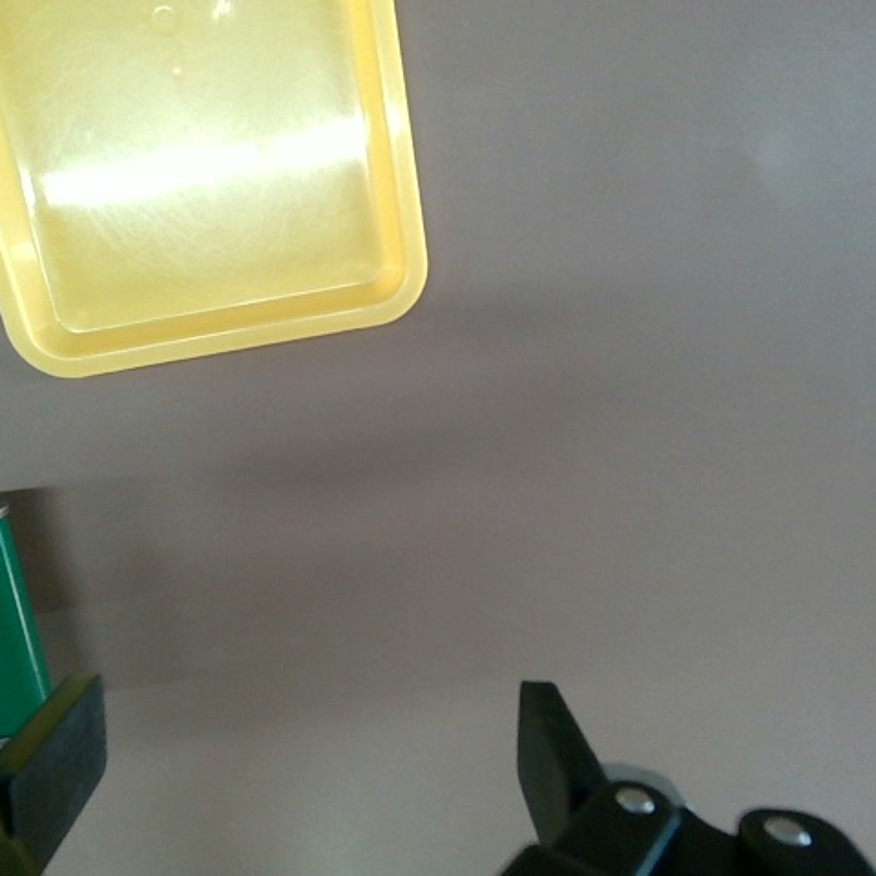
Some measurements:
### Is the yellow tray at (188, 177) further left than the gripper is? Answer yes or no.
Yes.

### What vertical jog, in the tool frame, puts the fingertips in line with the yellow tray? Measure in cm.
up by 19.2

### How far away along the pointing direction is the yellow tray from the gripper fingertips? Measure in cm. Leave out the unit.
30.4

